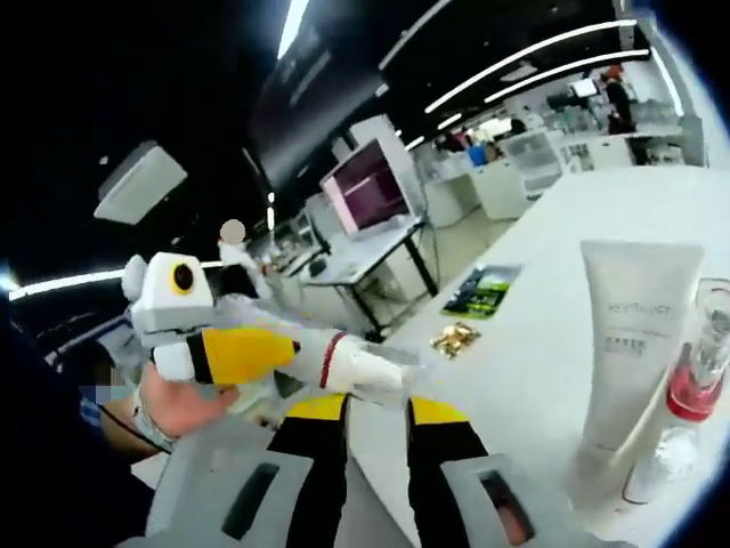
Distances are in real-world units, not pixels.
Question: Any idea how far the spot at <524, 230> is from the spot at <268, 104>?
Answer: 34.6 in

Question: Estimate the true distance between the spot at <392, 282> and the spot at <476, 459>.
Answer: 80.2 in

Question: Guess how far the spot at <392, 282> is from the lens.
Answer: 82.3 in

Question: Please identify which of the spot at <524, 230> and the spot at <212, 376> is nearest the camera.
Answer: The spot at <212, 376>

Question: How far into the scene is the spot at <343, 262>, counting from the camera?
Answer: 25.7 in

